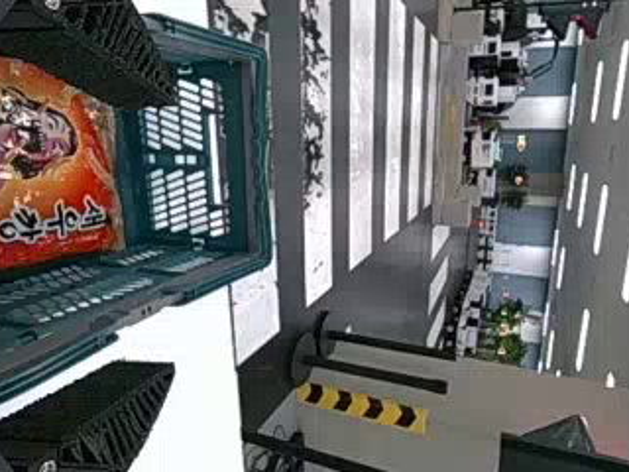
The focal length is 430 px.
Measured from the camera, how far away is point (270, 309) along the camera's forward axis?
225.1 centimetres

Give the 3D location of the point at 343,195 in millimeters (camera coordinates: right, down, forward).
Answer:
(207, -289, 3043)

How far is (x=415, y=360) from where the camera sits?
3.01 meters

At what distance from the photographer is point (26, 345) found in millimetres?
244

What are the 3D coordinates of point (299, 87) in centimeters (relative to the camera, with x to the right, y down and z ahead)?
(-7.7, -81.0, 232.0)

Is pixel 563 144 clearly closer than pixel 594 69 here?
No

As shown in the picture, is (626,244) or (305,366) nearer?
(305,366)

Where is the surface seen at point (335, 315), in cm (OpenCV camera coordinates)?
(15.6, 58.5, 313.4)

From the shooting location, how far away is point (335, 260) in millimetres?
3030

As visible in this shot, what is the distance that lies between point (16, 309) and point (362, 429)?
98.23 inches

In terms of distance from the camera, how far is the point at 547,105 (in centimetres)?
1250.3

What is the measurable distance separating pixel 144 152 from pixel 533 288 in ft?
49.54

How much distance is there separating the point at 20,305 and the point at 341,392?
244.0 centimetres

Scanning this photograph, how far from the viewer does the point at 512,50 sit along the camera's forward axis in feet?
27.60

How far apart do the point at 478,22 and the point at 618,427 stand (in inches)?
209.13

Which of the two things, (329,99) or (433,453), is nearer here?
(433,453)

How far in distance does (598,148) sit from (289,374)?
838.3 cm

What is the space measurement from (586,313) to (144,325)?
8916mm

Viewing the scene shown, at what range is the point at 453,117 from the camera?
6.78 meters

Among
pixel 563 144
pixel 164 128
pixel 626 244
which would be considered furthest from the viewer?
pixel 563 144

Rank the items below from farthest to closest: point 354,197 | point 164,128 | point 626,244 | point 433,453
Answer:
1. point 626,244
2. point 354,197
3. point 433,453
4. point 164,128

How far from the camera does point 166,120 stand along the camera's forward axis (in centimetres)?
43.5

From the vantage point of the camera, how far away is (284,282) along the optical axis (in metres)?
2.38
